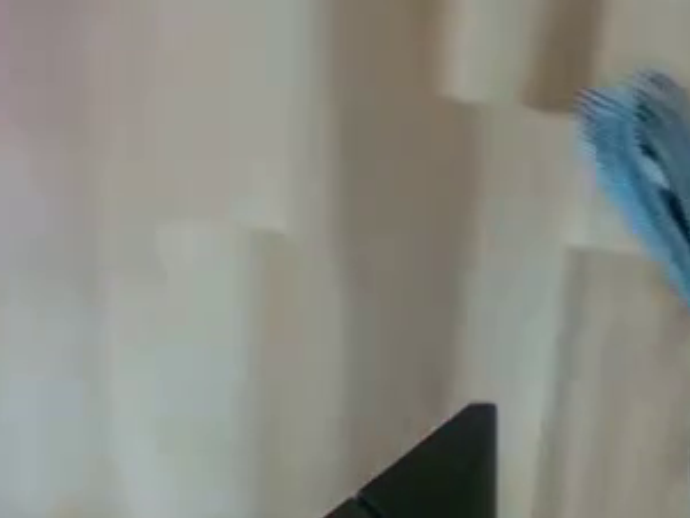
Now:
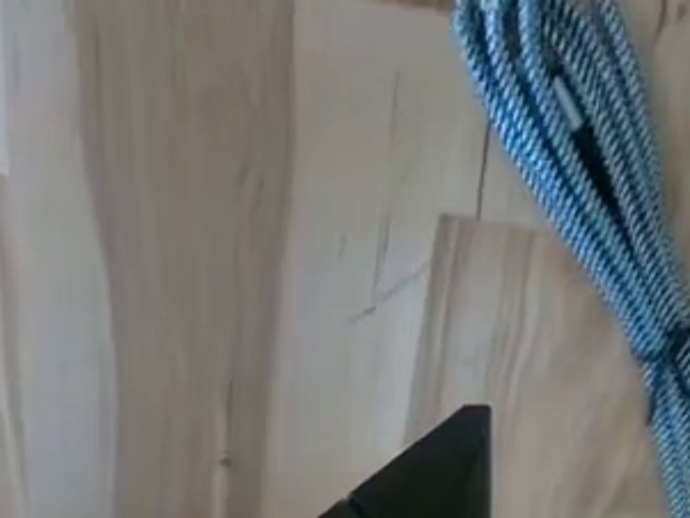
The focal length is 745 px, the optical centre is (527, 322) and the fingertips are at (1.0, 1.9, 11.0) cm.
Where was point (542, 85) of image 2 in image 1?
[639, 161]
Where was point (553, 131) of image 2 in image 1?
[647, 191]
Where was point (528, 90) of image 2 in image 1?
[629, 164]
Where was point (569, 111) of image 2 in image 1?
[658, 177]
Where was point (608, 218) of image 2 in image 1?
[686, 248]
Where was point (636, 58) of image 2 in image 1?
out of view
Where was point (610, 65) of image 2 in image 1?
[686, 146]
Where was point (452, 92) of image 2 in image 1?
[576, 168]
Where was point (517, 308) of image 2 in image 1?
[626, 310]
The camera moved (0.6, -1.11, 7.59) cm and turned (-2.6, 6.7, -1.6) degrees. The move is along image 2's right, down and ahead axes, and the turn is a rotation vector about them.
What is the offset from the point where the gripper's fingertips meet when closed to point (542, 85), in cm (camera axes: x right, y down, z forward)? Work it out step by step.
Match in image 1: (639, 161)
Lens distortion: small
With the camera's turn undone = (639, 161) rotated by (2.6, -6.7, 1.6) degrees = (557, 129)
Parallax in y = 129 - 85 = 44 px
Pixels from centre = 129 - 322 = -193 px
Depth = (focal length * move down - pixels from centre * move ahead) / parallax = (745 * (-1.11) - (-193) * 7.59) / 44 = (-826.95 - (-1464.87)) / 44 = 637.92 / 44 = 14.5 cm
Right of the camera = (x - centre x) * depth / focal length = (542 - 527) * 14.5 / 745 = 0.3 cm
Down from the camera = (y - centre y) * depth / focal length = (85 - 322) * 14.5 / 745 = -4.6 cm
Offset = (right, down, depth) - fingertips = (0.3, -4.6, 14.5) - (1.0, 1.9, 11.0) = (-0.7, -6.5, 3.5) cm
Would closing now pinch that exact spot? no
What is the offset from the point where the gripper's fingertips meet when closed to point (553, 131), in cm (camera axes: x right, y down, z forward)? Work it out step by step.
Match in image 1: (647, 191)
Lens distortion: small
With the camera's turn undone = (647, 191) rotated by (2.6, -6.7, 1.6) degrees = (564, 160)
Parallax in y = 160 - 131 = 29 px
Pixels from centre = 160 - 322 = -162 px
Depth = (focal length * move down - pixels from centre * move ahead) / parallax = (745 * (-1.11) - (-162) * 7.59) / 29 = (-826.95 - (-1229.58)) / 29 = 402.63 / 29 = 13.9 cm
Right of the camera = (x - centre x) * depth / focal length = (553 - 527) * 13.9 / 745 = 0.5 cm
Down from the camera = (y - centre y) * depth / focal length = (131 - 322) * 13.9 / 745 = -3.6 cm
Offset = (right, down, depth) - fingertips = (0.5, -3.6, 13.9) - (1.0, 1.9, 11.0) = (-0.5, -5.5, 2.9) cm
Would closing now pinch that exact spot? no
